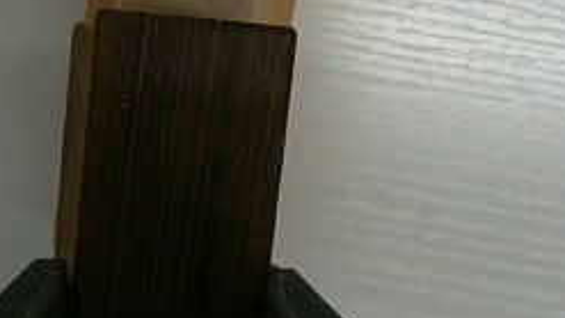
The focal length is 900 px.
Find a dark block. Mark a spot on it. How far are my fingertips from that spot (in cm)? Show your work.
Where the fingertips would meet: at (157, 289), depth: about 14.9 cm
Dark block: at (181, 202), depth: about 13.3 cm
Forward = object depth - fingertip depth = 13.3 - 14.9 = -1.6 cm
Right of the fingertips: about 0.4 cm
Down from the fingertips: about -1.5 cm
Straight-line distance = sqrt(forward^2 + right^2 + down^2) = sqrt((-1.6)^2 + 0.4^2 + (-1.5)^2) = 2.2 cm
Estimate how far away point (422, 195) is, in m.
0.23
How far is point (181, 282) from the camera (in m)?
0.14
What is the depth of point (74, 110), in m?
0.23
